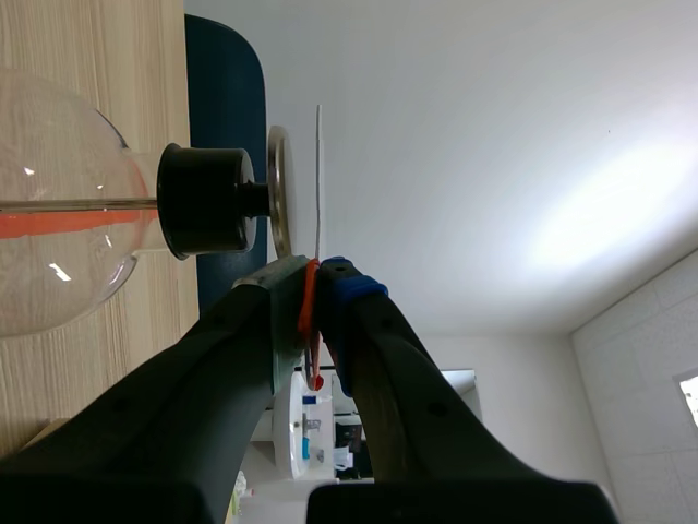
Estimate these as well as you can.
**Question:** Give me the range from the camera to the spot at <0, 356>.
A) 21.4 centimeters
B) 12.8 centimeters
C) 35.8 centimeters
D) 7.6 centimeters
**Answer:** A)

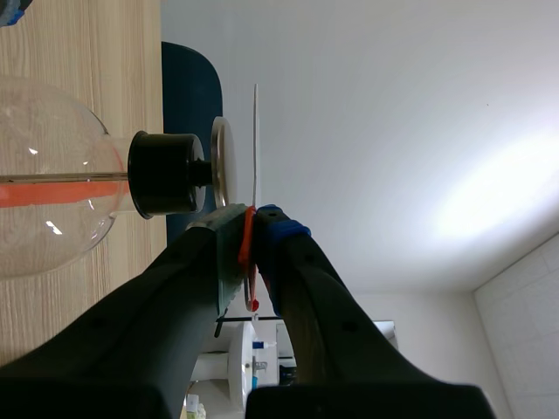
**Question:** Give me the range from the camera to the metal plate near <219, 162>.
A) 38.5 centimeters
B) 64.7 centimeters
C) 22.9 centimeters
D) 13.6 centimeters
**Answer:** D)

